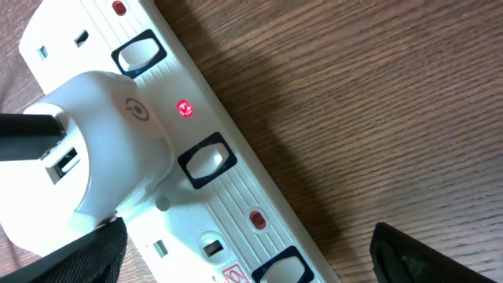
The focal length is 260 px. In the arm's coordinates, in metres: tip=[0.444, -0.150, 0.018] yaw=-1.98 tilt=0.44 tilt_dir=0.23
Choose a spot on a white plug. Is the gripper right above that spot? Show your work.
White plug: at (102, 149)
Where the gripper would land: (251, 229)
Gap right in the picture ~ -0.039 m
Gap up in the picture ~ 0.032 m
Picture right, in the arm's axes = (cos(yaw), sin(yaw)) = (cos(-1.98), sin(-1.98)) = (-0.398, -0.917)
Picture up, in the arm's axes = (-sin(yaw), cos(yaw)) = (0.917, -0.398)
Move = gap right * picture right + gap up * picture up = -0.039 * (-0.398, -0.917) + 0.032 * (0.917, -0.398) = (0.045, 0.023) m
New position = tip + move = (0.444, -0.150) + (0.045, 0.023) = (0.489, -0.127) m
Distance to move = sqrt(0.045**2 + 0.023**2) = 0.051 m
Lined up (within 0.02 m)? 0.051 >= 0.02, so no
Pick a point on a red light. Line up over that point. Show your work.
Red light: at (185, 109)
Where the gripper would land: (251, 229)
Gap right in the picture ~ -0.030 m
Gap up in the picture ~ 0.046 m
Picture right, in the arm's axes = (cos(yaw), sin(yaw)) = (cos(-1.98), sin(-1.98)) = (-0.398, -0.917)
Picture up, in the arm's axes = (-sin(yaw), cos(yaw)) = (0.917, -0.398)
Move = gap right * picture right + gap up * picture up = -0.030 * (-0.398, -0.917) + 0.046 * (0.917, -0.398) = (0.054, 0.009) m
New position = tip + move = (0.444, -0.150) + (0.054, 0.009) = (0.498, -0.141) m
Distance to move = sqrt(0.054**2 + 0.009**2) = 0.055 m
Lined up already (within 0.02 m)? 0.055 >= 0.02, so no
